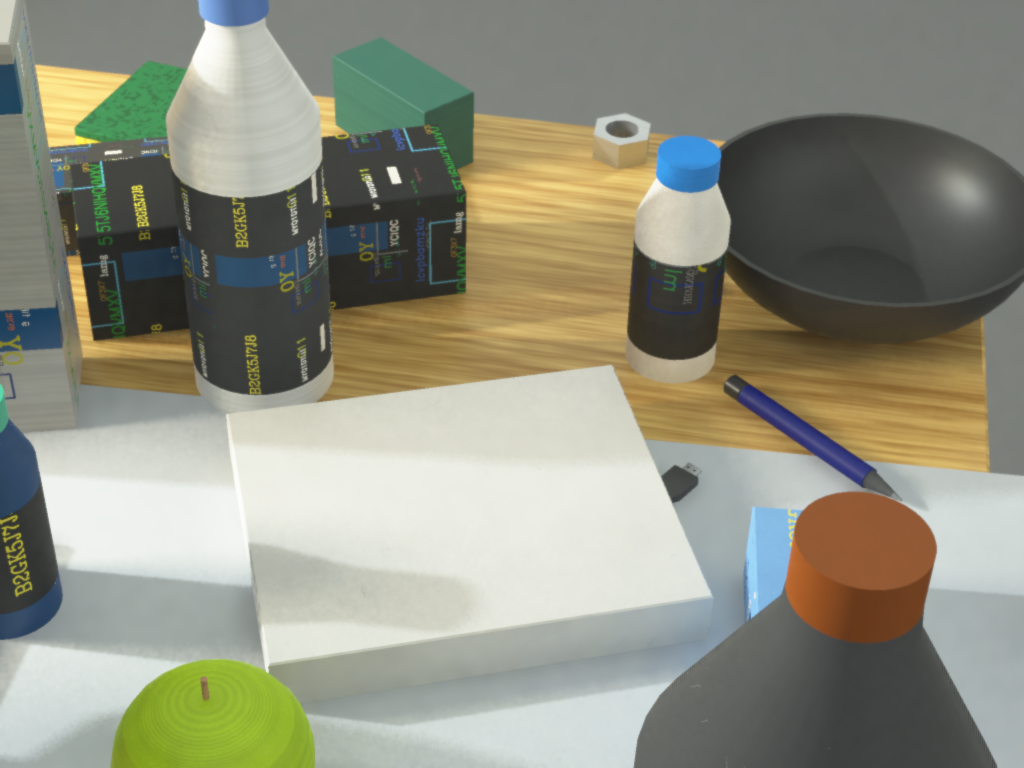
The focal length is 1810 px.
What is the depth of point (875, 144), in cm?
102.1
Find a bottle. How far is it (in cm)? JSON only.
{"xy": [251, 217], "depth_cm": 81.5}
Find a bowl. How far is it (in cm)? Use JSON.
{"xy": [871, 226], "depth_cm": 101.8}
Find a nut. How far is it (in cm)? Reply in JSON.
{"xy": [621, 141], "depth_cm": 106.6}
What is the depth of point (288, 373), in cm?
87.6
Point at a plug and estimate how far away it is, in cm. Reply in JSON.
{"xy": [681, 481], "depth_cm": 85.2}
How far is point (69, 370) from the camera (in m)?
0.867
